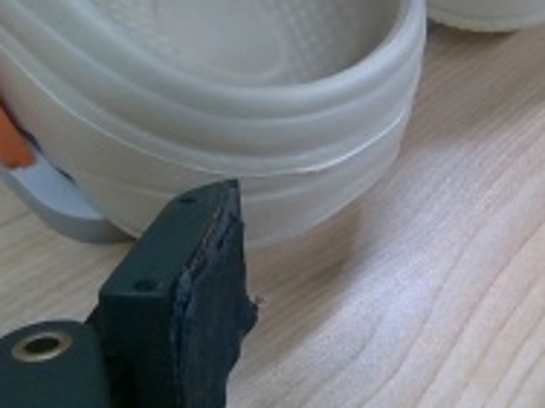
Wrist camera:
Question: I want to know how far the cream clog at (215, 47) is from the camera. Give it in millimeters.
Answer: 149

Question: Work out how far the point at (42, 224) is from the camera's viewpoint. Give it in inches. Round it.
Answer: 7

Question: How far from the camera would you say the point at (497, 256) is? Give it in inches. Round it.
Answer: 7

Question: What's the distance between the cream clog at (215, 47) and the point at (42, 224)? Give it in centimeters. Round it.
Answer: 7

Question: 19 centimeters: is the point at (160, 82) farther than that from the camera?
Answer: no

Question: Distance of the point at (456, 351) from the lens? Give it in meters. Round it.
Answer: 0.16

